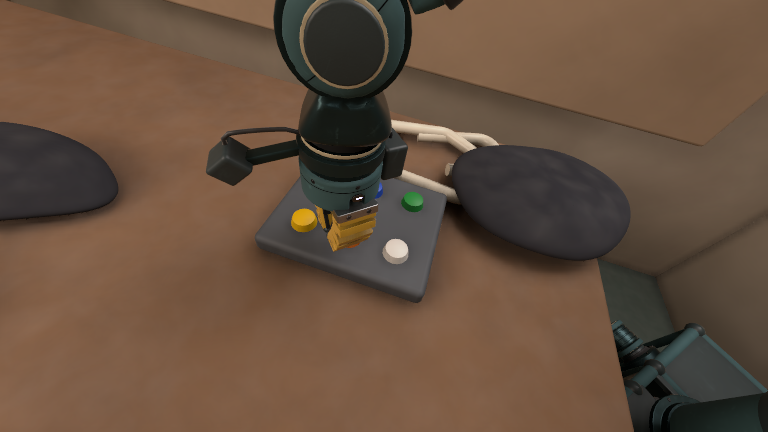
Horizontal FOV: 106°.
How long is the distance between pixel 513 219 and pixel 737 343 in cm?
130.2

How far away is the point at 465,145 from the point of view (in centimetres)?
53.9

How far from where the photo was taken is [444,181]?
0.51 m

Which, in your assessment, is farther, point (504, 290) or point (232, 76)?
point (232, 76)

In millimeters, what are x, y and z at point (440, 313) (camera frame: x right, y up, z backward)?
(68, -118, -351)

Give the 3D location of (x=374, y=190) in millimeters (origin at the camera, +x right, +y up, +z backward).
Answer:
(-8, 22, -249)

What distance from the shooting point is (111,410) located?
255 millimetres

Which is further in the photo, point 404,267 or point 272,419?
point 404,267

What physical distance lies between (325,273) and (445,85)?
942mm

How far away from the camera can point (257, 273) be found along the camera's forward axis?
1.159 feet

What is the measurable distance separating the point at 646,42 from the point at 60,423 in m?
1.03

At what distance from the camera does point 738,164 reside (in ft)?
3.18

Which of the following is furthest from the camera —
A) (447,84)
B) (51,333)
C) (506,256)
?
(447,84)

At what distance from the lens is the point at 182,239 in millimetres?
369

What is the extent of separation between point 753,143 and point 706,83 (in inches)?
22.52

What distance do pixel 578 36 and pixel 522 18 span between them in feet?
0.41

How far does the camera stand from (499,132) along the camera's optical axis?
1135 millimetres

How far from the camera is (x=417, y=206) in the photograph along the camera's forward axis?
0.41 m

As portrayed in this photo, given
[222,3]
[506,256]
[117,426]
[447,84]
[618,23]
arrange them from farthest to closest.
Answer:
1. [447,84]
2. [222,3]
3. [618,23]
4. [506,256]
5. [117,426]

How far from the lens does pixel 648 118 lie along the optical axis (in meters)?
0.69

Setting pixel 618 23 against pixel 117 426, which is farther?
pixel 618 23

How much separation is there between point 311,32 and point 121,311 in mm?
350

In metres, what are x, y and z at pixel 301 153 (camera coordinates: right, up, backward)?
(-0.061, 0.046, -0.215)
